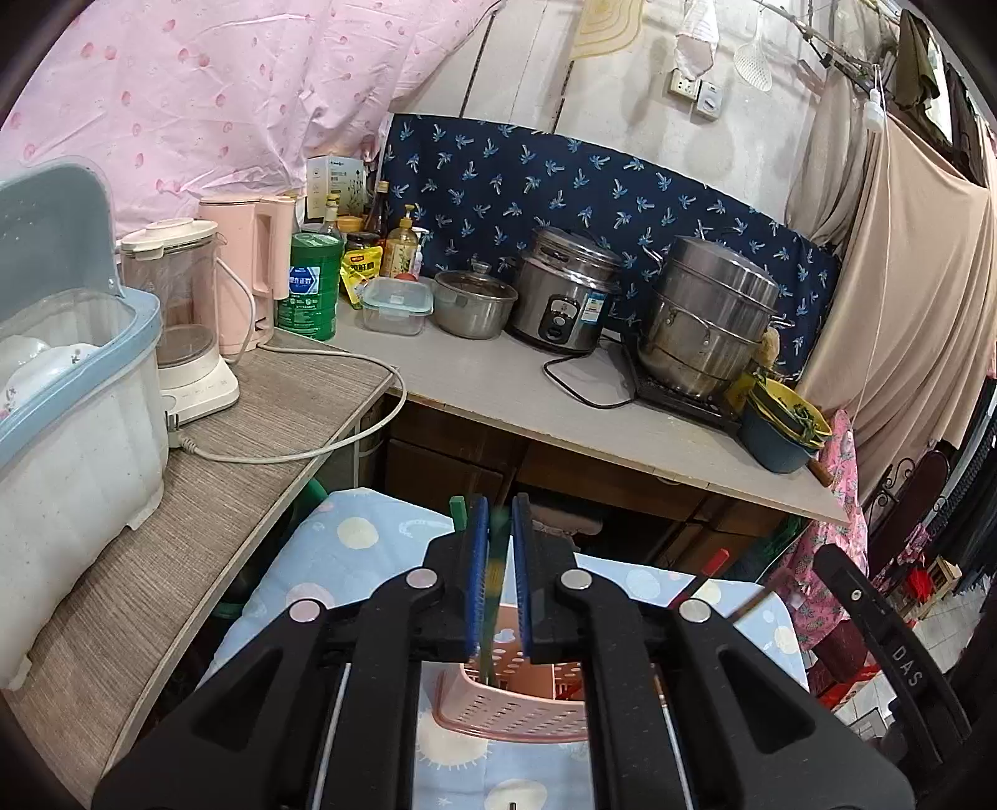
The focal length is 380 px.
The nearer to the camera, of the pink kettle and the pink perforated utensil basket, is the pink perforated utensil basket.
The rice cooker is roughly 220 millimetres across.
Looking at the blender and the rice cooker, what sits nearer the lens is the blender.
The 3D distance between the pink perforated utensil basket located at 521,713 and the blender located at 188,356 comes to 514 millimetres.
